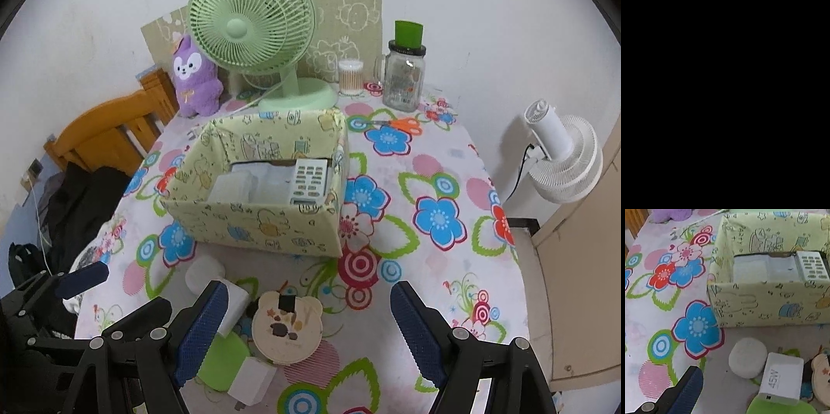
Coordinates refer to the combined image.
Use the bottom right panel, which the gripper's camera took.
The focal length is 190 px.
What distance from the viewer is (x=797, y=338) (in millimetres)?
251

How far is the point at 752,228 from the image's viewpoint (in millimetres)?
282

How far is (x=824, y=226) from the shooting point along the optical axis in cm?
26.1

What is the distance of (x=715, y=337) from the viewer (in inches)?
10.69

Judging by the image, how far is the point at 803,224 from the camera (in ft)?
0.874

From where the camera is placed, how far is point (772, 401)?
8.00 inches

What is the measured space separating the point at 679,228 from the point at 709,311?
10.77 inches

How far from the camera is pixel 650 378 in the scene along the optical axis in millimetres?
251

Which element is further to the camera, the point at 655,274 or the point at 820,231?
the point at 655,274

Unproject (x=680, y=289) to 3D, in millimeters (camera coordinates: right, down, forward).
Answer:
(-84, -39, 329)

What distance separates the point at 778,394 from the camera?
0.183 m

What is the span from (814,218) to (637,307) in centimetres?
34.3

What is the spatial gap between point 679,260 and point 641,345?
0.615ft

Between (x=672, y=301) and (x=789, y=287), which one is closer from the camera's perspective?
(x=789, y=287)

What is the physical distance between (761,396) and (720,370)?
0.226 feet

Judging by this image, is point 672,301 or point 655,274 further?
point 655,274

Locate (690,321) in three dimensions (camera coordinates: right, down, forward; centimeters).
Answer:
(-5.8, 1.5, 29.1)
